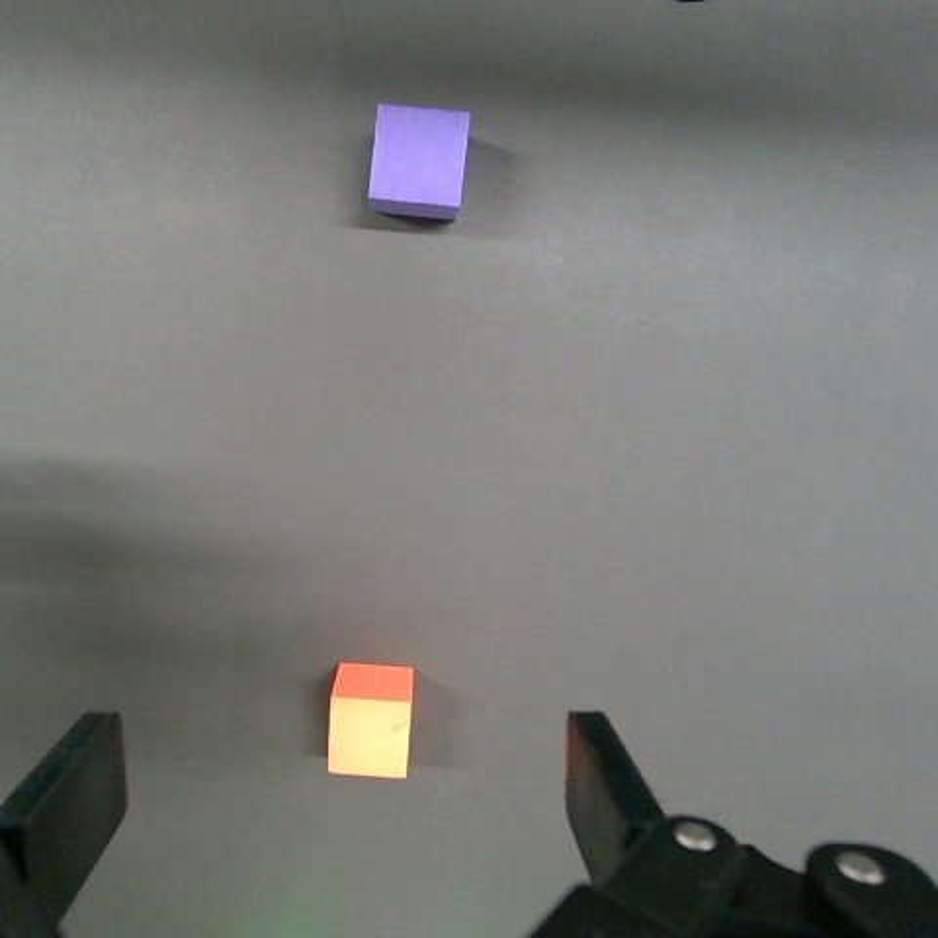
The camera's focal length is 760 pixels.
need distance the orange block near (x=372, y=720) to the purple block near (x=419, y=159)
=> 39.9 cm
the orange block near (x=372, y=720), width
=> 6.1 cm
